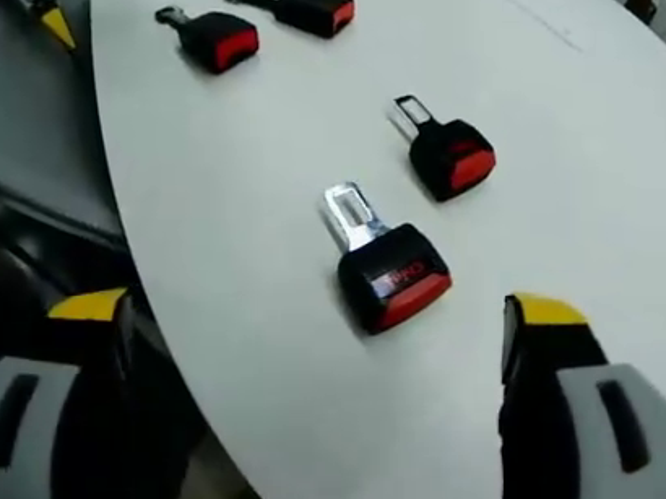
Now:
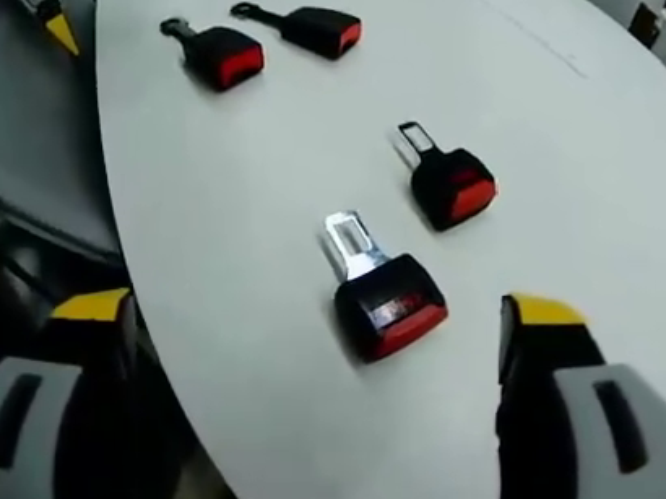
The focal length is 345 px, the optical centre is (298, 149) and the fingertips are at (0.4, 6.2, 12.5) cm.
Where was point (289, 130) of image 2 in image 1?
[286, 108]
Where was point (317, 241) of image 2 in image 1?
[317, 213]
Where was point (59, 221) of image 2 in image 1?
[61, 207]
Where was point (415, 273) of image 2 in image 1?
[416, 243]
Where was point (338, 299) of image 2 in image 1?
[341, 271]
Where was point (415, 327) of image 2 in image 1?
[418, 296]
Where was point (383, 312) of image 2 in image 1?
[385, 282]
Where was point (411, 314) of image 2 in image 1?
[415, 283]
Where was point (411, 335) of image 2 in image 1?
[416, 305]
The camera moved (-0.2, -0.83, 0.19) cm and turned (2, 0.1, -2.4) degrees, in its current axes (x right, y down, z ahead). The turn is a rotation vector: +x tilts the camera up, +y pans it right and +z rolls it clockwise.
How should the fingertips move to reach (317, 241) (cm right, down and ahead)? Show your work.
Same point in image 1: (317, 213)
Lens distortion: too large to triangulate
Estimated depth ≈ 20.6 cm
Right of the camera = (x − centre x) × depth ÷ focal length = (317 − 298) × 20.6 ÷ 345 = 1.1 cm
Down from the camera = (y − centre y) × depth ÷ focal length = (241 − 149) × 20.6 ÷ 345 = 5.5 cm
From the fingertips = (right, down, depth) − fingertips = (1.1, 5.5, 20.6) − (0.4, 6.2, 12.5) = (0.7, -0.7, 8.1) cm
If I closed now, would that point be between the fingertips? no
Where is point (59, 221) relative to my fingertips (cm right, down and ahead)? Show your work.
Same point in image 1: (61, 207)
Lens distortion: too large to triangulate
Estimated depth ≈ 17.8 cm
Right of the camera ≈ -15.3 cm
Down from the camera ≈ 4.6 cm
From the fingertips = (right, down, depth) − fingertips = (-15.3, 4.6, 17.8) − (0.4, 6.2, 12.5) = (-15.7, -1.6, 5.3) cm
If I closed now, would that point be between the fingertips? no
